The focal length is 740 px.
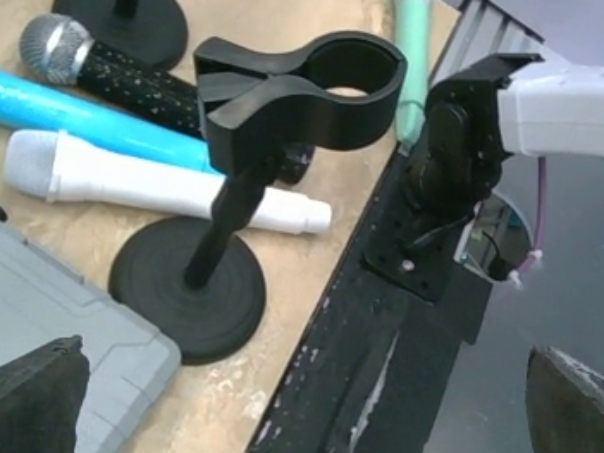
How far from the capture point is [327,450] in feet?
1.633

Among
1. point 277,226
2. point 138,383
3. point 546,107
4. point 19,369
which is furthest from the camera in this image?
point 277,226

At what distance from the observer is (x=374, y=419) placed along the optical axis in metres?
0.520

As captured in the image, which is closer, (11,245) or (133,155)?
(11,245)

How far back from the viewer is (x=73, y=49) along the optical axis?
1.772 ft

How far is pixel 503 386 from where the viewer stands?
0.570m

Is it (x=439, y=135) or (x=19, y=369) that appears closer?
(x=19, y=369)

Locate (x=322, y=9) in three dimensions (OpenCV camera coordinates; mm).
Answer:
(21, -212, 726)

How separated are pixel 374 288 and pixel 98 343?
0.738 feet

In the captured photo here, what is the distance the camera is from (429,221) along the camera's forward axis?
0.607 meters

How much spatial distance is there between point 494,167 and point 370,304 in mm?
140

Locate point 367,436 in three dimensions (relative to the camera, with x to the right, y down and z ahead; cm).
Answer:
(4.6, 14.6, 51.1)

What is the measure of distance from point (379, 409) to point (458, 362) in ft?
0.269

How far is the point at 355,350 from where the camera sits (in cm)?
54.5

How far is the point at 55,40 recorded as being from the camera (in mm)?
534

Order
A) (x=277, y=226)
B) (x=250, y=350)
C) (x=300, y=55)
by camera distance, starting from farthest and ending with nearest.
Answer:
(x=277, y=226) → (x=250, y=350) → (x=300, y=55)

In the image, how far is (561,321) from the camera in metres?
0.623

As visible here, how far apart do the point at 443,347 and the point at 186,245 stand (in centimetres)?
21.1

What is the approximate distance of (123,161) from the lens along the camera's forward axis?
526 millimetres

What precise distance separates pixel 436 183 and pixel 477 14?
31.3 centimetres

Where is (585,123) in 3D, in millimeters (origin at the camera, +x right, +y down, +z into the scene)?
(185, -67, 471)

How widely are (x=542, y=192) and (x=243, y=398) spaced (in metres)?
0.357

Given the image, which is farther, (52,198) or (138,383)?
(52,198)
